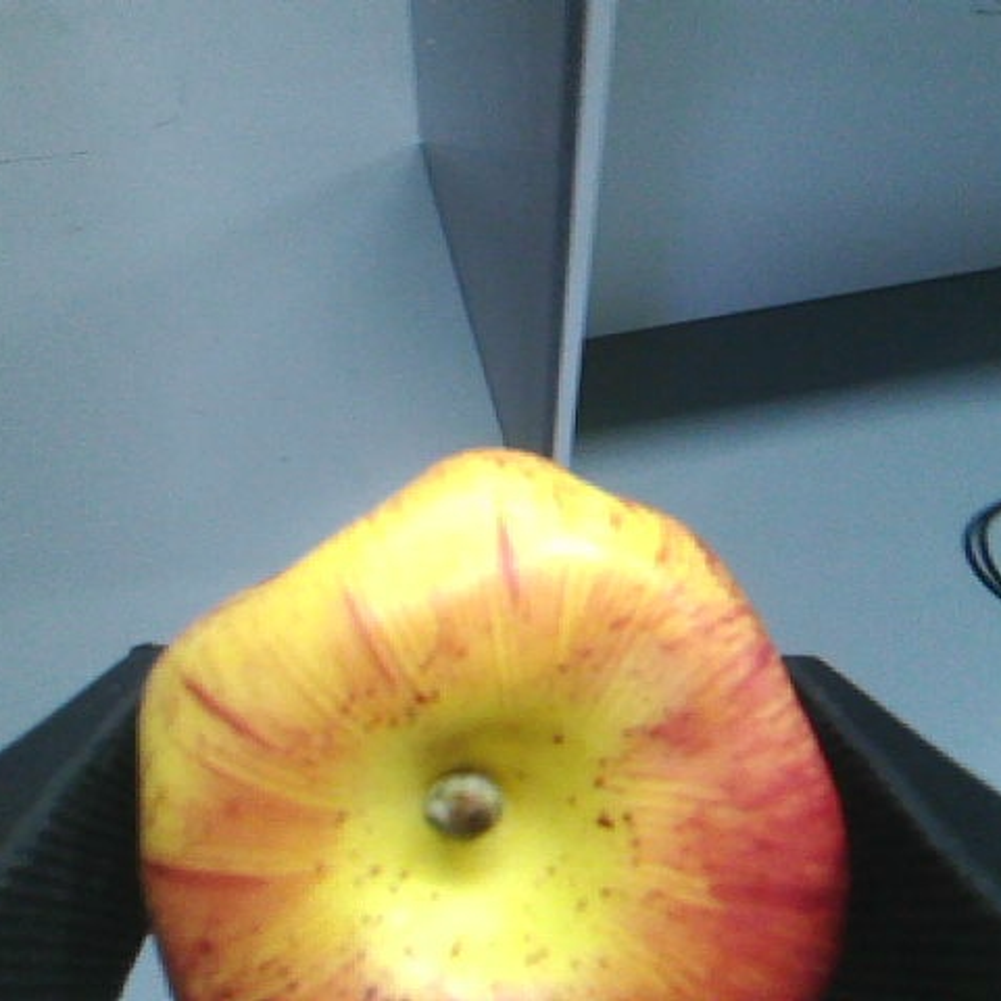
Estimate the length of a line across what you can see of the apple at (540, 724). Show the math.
Physical size ~ 6.1 cm
Edges: (140, 724), (808, 724)
Size in the image = 808 - 140 = 668 px
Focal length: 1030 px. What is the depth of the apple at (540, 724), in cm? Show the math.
Distance from the camera = focal length * physical size / size in the image = 1030 * 6.1 / 668 = 9.4 cm
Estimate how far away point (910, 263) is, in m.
1.487
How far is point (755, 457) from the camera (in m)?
1.338
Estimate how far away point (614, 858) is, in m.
0.090
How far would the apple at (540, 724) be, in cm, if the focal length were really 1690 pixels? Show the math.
Distance from the camera = focal length * physical size / size in the image = 1690 * 6.1 / 668 = 15.4 cm
